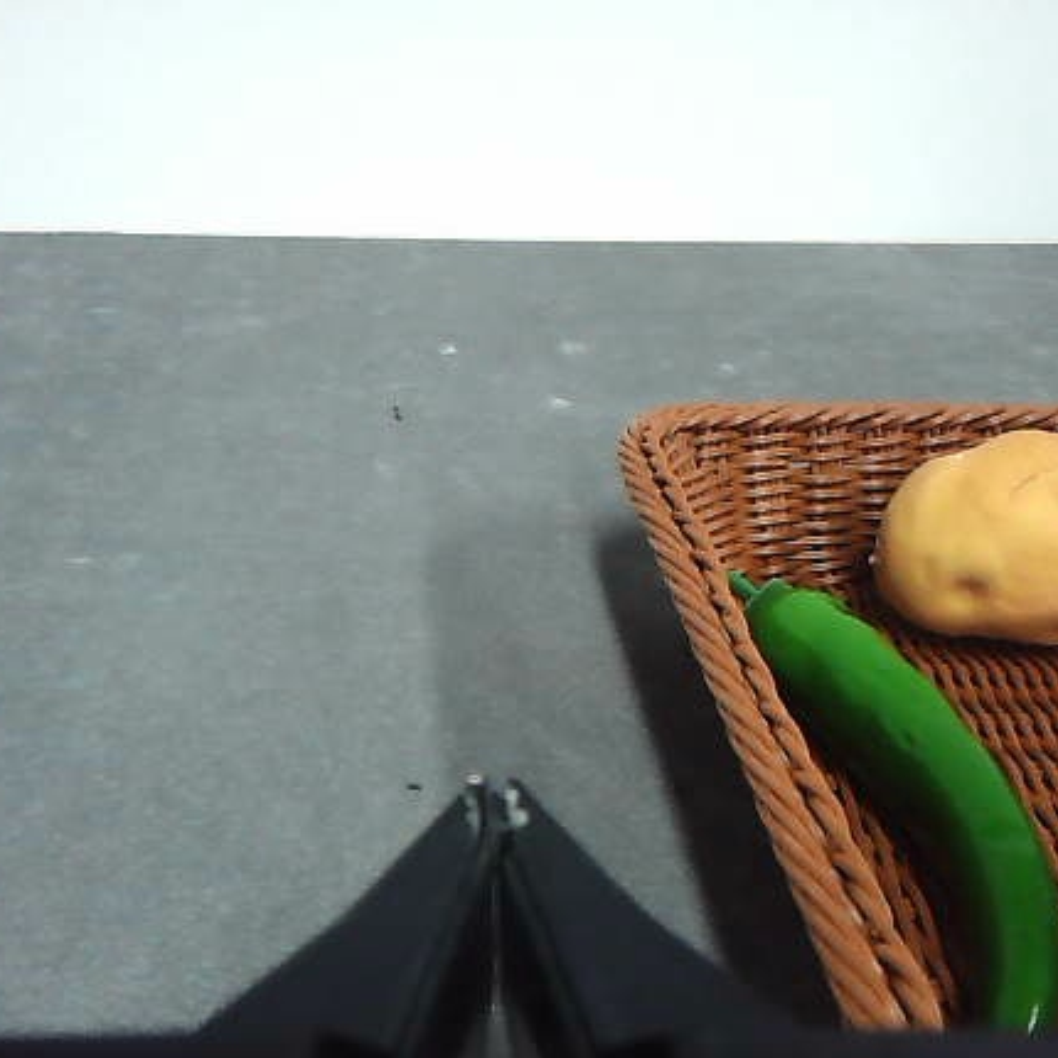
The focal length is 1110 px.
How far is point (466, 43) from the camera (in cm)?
68.1
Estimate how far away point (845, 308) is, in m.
0.654
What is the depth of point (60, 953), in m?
0.250
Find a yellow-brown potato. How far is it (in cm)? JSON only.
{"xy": [1032, 535], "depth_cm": 31.3}
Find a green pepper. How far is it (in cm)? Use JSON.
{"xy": [889, 727], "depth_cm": 27.3}
